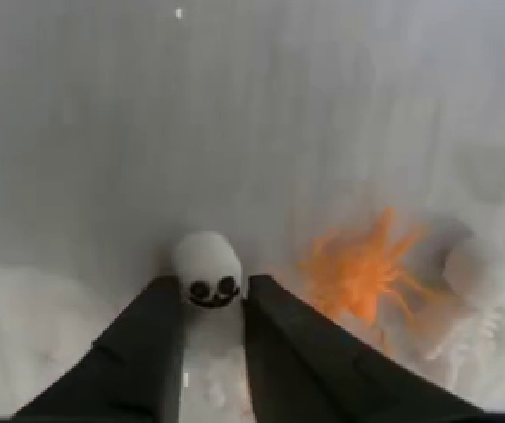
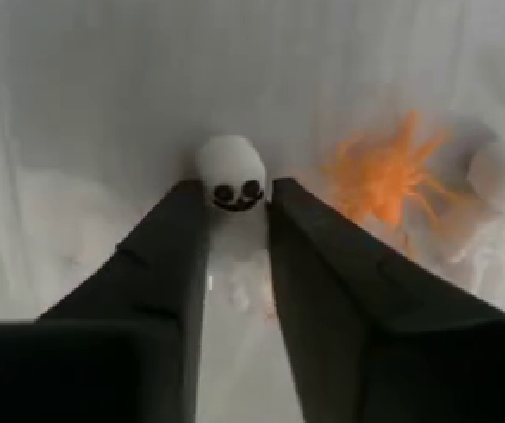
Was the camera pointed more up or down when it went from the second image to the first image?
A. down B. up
B. up
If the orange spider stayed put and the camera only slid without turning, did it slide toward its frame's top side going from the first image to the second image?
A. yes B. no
B. no
